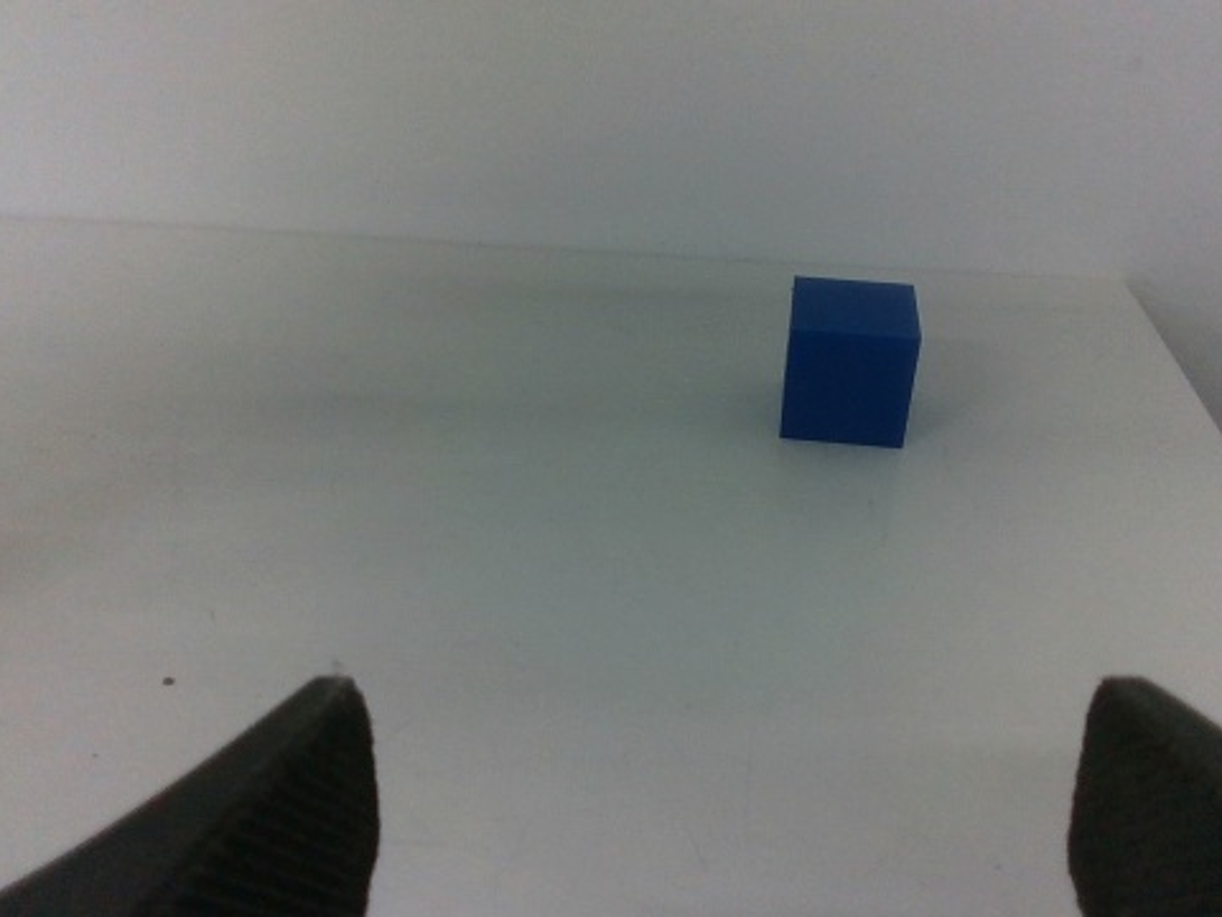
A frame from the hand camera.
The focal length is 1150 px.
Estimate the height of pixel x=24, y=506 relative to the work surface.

Pixel x=24, y=506 is 0.0 inches above the work surface.

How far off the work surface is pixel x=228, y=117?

Relative to the work surface, the height of pixel x=228, y=117 is 2.2 inches.

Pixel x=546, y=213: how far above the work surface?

Measured up from the work surface, pixel x=546, y=213 is at 0.6 inches.

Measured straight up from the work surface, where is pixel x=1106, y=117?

Measured up from the work surface, pixel x=1106, y=117 is at 3.5 inches.

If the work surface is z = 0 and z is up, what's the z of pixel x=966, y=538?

Measured up from the work surface, pixel x=966, y=538 is at 0.0 inches.

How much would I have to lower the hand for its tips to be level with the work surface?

To bring its tips level with the work surface, the hand must descend 6.4 inches.

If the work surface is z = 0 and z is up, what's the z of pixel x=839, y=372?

Relative to the work surface, the height of pixel x=839, y=372 is 1.5 inches.

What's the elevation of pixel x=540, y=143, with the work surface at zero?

Relative to the work surface, the height of pixel x=540, y=143 is 2.1 inches.

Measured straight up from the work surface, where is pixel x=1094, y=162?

Pixel x=1094, y=162 is 2.5 inches above the work surface.

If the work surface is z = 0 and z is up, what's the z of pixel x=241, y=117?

Pixel x=241, y=117 is 2.2 inches above the work surface.

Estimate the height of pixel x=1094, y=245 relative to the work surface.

Measured up from the work surface, pixel x=1094, y=245 is at 0.8 inches.

